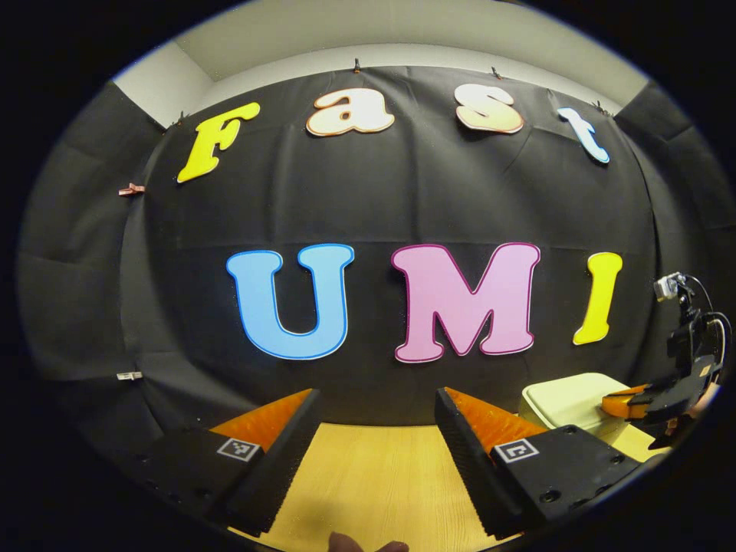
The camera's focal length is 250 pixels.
* **camera-to-pixel column 277, row 131 distance:** 56 cm
* **depth at pixel column 466, row 331:** 52 cm
* **camera range to pixel column 478, row 156:** 50 cm
* **pixel column 314, row 167 depth estimate:** 55 cm
* **pixel column 391, row 205 distance to camera:** 53 cm
* **measured depth of pixel column 321, row 310:** 55 cm
